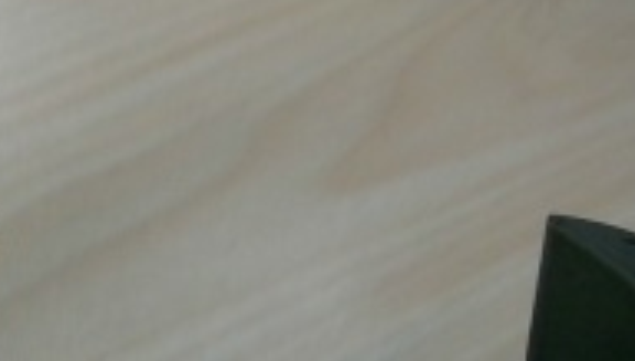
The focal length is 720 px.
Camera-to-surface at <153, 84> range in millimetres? 188
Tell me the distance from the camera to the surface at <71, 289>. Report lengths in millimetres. 148
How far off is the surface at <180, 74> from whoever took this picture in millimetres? 191
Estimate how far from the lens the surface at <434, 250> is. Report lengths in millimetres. 173
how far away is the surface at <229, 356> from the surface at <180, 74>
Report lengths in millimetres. 81
